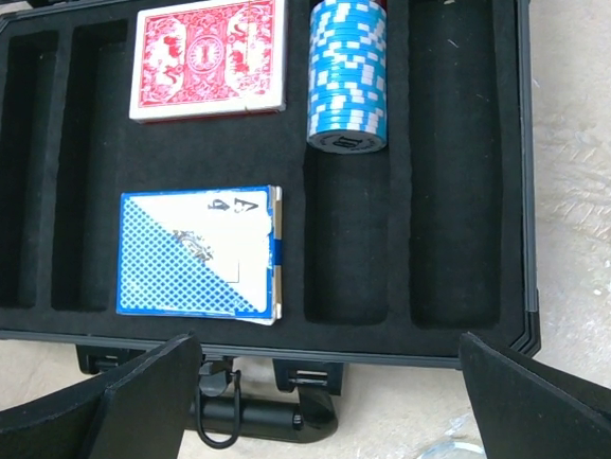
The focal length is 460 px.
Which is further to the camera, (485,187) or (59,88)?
(59,88)

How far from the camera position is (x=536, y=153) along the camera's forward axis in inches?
9.79

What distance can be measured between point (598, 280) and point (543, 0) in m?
0.16

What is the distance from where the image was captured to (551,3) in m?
0.25

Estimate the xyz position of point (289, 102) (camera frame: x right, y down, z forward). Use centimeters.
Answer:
(-0.8, -6.6, 24.0)

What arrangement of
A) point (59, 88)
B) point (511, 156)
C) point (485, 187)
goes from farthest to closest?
point (59, 88) → point (485, 187) → point (511, 156)

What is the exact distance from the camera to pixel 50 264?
0.916ft

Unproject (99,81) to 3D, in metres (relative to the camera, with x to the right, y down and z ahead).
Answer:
(-0.134, -0.097, 0.306)

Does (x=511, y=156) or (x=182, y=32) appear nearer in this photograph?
(x=511, y=156)

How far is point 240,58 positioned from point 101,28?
0.11m

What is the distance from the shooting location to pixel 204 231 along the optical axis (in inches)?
9.35

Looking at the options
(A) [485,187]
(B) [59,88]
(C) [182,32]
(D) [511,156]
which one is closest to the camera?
(D) [511,156]

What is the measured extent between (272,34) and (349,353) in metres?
0.17

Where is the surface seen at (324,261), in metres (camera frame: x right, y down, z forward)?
(0.011, 0.017, 0.246)

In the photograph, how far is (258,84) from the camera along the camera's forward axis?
0.24 m

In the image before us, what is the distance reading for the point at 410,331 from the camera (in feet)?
0.69

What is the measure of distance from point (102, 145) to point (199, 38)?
10.0 centimetres

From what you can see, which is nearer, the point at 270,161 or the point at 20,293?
the point at 270,161

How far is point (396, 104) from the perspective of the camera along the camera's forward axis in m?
0.22

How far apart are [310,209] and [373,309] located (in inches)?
2.40

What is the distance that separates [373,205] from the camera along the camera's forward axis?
0.24 m

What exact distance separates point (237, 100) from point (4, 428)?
200 mm

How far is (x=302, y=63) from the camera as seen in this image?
0.24m
